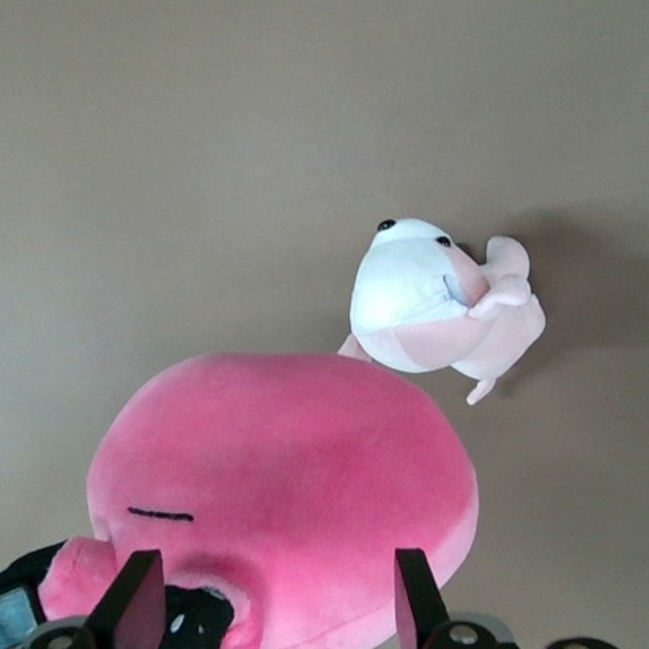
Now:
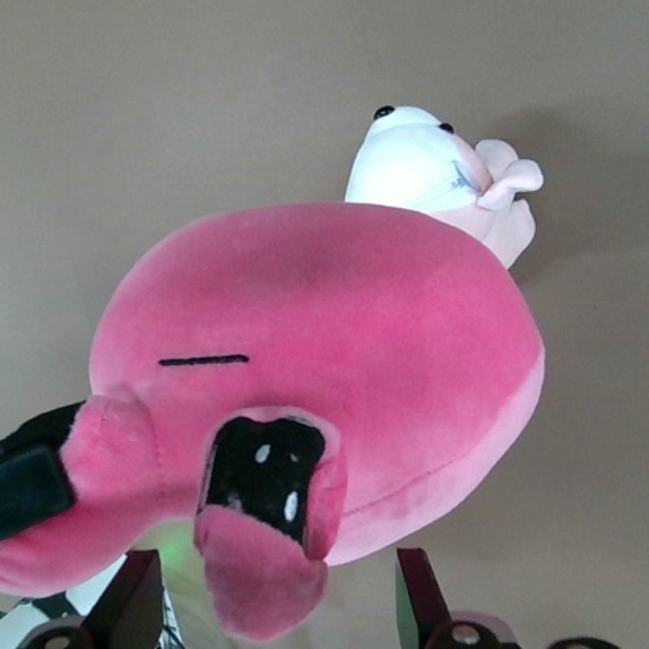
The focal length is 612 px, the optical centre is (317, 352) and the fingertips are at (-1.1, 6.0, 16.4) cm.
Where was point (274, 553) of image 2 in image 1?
out of view
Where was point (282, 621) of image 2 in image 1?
out of view
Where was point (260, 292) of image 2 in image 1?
[209, 458]
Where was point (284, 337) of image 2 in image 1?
[222, 503]
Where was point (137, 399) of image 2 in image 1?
[110, 537]
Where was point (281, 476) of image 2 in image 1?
[188, 645]
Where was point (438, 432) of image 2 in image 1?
[352, 590]
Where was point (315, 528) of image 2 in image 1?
out of view
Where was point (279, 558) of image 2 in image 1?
out of view
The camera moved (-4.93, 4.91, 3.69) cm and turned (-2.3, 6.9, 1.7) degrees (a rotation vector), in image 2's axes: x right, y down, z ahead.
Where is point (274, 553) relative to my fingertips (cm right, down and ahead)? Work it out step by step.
Match in image 1: out of view, so can't triangulate
Depth by eye: about 14.4 cm
Right of the camera = (x - centre x) * depth / focal length = (274 - 317) * 14.4 / 612 = -1.0 cm
Down from the camera = (y - centre y) * depth / focal length = (553 - 352) * 14.4 / 612 = 4.7 cm
Offset = (right, down, depth) - fingertips = (-1.0, 4.7, 14.4) - (-1.1, 6.0, 16.4) = (0.1, -1.3, -2.0) cm
Would the fingertips close on that exact spot? maybe
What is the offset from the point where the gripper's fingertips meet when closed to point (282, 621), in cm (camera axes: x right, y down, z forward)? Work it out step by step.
Match in image 1: out of view, so can't triangulate
Depth by eye: about 14.9 cm
Right of the camera = (x - centre x) * depth / focal length = (282 - 317) * 14.9 / 612 = -0.9 cm
Down from the camera = (y - centre y) * depth / focal length = (621 - 352) * 14.9 / 612 = 6.5 cm
Offset = (right, down, depth) - fingertips = (-0.9, 6.5, 14.9) - (-1.1, 6.0, 16.4) = (0.2, 0.5, -1.5) cm
Would the fingertips close on that exact spot? yes
